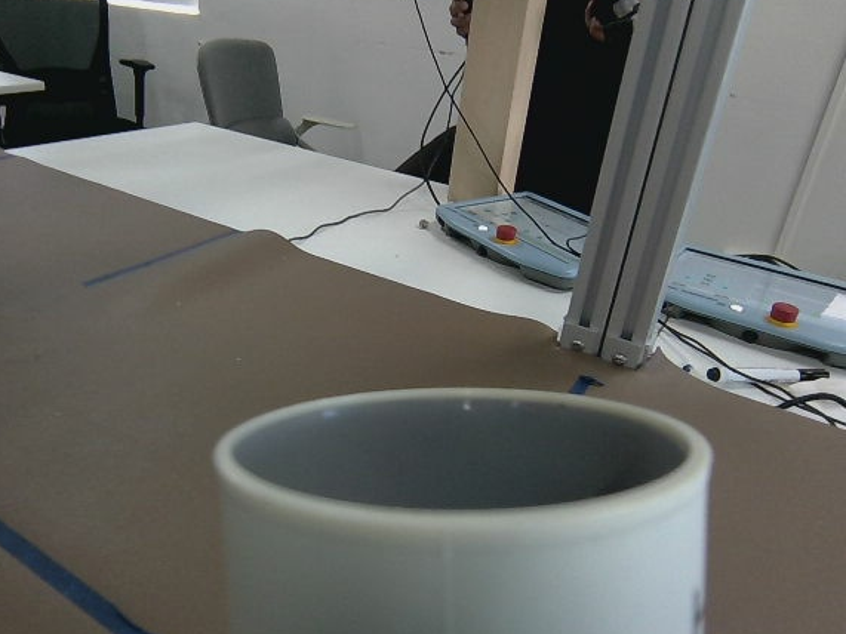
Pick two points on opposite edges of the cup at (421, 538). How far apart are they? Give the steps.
True size: about 7.8 cm
Edge pixels: (225, 538), (704, 538)
Size in pixels = 704 - 225 = 479 px
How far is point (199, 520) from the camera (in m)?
0.356
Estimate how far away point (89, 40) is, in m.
2.857
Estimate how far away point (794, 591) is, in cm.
34.6
